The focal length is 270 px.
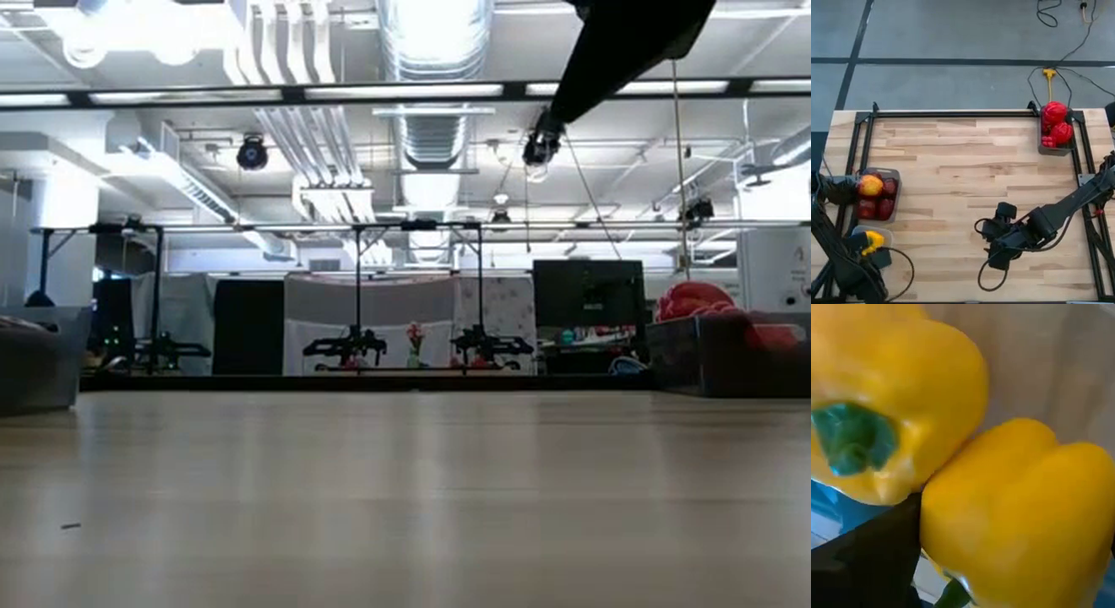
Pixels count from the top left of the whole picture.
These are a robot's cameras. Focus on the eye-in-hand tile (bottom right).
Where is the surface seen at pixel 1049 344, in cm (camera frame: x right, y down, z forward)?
(4.5, -5.8, 13.7)

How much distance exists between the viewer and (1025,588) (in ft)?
0.251

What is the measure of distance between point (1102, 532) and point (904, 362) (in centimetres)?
8.1

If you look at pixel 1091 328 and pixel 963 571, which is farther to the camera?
pixel 1091 328

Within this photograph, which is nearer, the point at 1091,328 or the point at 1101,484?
the point at 1101,484

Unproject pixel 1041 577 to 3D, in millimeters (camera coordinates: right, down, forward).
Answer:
(22, 35, 76)

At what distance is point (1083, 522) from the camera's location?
0.078 m

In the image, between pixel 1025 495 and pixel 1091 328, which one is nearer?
pixel 1025 495

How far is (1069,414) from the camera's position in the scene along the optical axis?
0.156 meters

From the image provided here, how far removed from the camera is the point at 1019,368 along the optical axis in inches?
5.87

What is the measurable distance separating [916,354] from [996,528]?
57 mm

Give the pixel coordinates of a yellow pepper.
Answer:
(1023,514)

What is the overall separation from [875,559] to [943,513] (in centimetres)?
2.3

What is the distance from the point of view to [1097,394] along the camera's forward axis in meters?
0.144

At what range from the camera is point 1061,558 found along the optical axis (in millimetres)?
77

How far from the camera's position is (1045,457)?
0.289 ft

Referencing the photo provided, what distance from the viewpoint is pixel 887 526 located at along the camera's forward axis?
7.9 centimetres

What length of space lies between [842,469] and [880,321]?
50 millimetres
